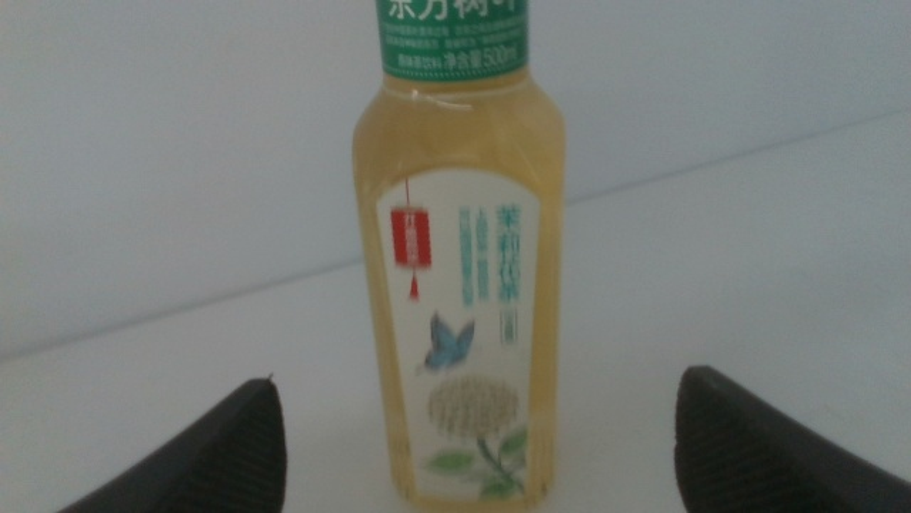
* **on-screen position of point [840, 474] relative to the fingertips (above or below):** below
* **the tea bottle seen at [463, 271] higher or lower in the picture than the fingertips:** higher
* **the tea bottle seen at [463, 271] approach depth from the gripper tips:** 6.4 cm
